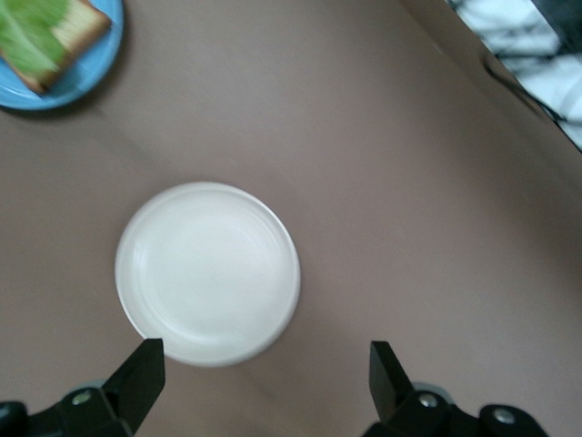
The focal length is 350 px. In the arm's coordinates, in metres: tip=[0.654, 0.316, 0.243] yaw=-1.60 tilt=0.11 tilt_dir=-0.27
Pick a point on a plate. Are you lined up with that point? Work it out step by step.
Plate: pixel (209, 278)
Going straight down, the gripper lands at: (276, 271)
Offset right in the image ~ -0.077 m
Offset up in the image ~ -0.007 m
Image right, in the arm's axes = (cos(yaw), sin(yaw)) = (cos(-1.60), sin(-1.60)) = (-0.029, -1.000)
Image up, in the arm's axes = (-sin(yaw), cos(yaw)) = (1.000, -0.029)
Move = offset right * image right + offset up * image up = -0.077 * (-0.029, -1.000) + (-0.007) * (1.000, -0.029) = (-0.005, 0.077) m
Goal = tip + move = (0.654, 0.316) + (-0.005, 0.077) = (0.649, 0.393) m
Length of the move = sqrt((-0.005)**2 + 0.077**2) = 0.077 m
Lined up (within 0.02 m)? 0.077 >= 0.02, so no
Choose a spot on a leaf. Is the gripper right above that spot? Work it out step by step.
Leaf: pixel (29, 45)
Going straight down, the gripper lands at: (276, 271)
Offset right in the image ~ -0.252 m
Offset up in the image ~ 0.244 m
Image right, in the arm's axes = (cos(yaw), sin(yaw)) = (cos(-1.60), sin(-1.60)) = (-0.029, -1.000)
Image up, in the arm's axes = (-sin(yaw), cos(yaw)) = (1.000, -0.029)
Move = offset right * image right + offset up * image up = -0.252 * (-0.029, -1.000) + 0.244 * (1.000, -0.029) = (0.251, 0.245) m
Goal = tip + move = (0.654, 0.316) + (0.251, 0.245) = (0.905, 0.561) m
Length of the move = sqrt(0.251**2 + 0.245**2) = 0.351 m
Lined up (within 0.02 m)? 0.351 >= 0.02, so no
